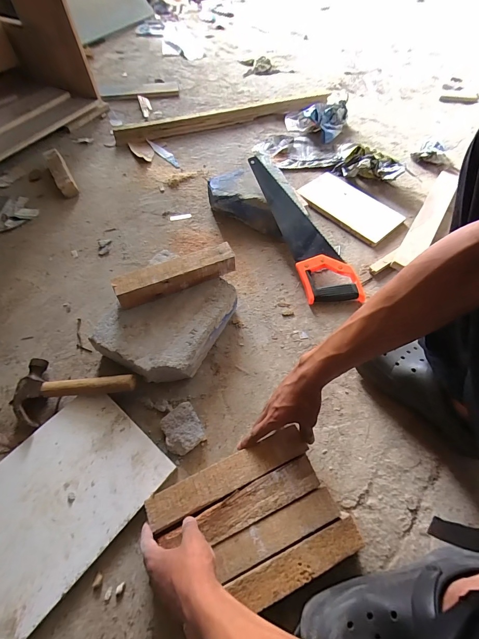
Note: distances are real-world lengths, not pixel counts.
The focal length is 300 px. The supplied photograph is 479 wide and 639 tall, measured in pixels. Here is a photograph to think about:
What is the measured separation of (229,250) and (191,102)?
925mm

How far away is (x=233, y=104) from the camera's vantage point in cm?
118.9

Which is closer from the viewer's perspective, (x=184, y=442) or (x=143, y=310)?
(x=184, y=442)

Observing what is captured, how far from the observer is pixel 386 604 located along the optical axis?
357 millimetres

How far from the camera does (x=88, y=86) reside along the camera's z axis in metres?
1.057

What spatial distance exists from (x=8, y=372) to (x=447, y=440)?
0.815m

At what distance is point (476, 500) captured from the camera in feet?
1.540

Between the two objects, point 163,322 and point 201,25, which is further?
point 201,25

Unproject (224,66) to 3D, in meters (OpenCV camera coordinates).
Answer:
(-0.066, -1.136, 1.359)

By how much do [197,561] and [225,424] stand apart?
0.744ft

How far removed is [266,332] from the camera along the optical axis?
64.3 cm

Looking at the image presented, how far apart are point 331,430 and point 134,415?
0.353 meters

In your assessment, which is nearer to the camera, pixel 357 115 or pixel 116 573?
pixel 116 573

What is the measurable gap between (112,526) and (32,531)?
0.115 m

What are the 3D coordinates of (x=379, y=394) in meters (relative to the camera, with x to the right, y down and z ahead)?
(0.260, 0.140, 0.563)

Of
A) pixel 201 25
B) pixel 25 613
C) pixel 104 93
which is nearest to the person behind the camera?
pixel 25 613

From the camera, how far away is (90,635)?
0.395m

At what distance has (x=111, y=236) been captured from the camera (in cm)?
78.8

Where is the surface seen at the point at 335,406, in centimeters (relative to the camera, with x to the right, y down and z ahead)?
(17.7, 16.0, 55.6)

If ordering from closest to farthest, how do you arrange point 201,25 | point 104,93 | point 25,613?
point 25,613 → point 104,93 → point 201,25

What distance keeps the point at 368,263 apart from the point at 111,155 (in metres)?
0.854

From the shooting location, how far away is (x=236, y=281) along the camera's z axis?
2.336 feet

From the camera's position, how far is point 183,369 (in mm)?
527
